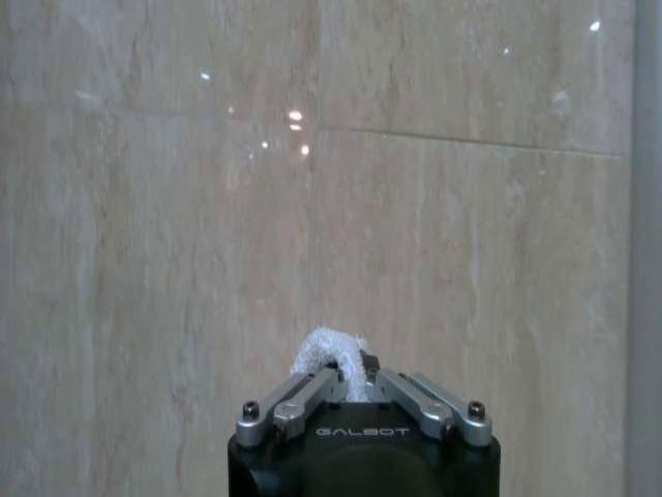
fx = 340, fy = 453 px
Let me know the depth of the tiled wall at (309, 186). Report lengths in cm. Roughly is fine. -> I'd estimate 26cm.
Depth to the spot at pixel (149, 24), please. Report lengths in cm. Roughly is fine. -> The depth is 26cm.
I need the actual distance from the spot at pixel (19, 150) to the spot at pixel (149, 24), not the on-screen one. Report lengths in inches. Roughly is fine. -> I get 5in.
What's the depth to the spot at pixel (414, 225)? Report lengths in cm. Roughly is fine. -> It's roughly 27cm from the lens.
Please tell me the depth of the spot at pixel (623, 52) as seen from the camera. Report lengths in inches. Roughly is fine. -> Roughly 11in from the viewpoint.
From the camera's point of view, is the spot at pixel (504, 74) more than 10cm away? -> yes
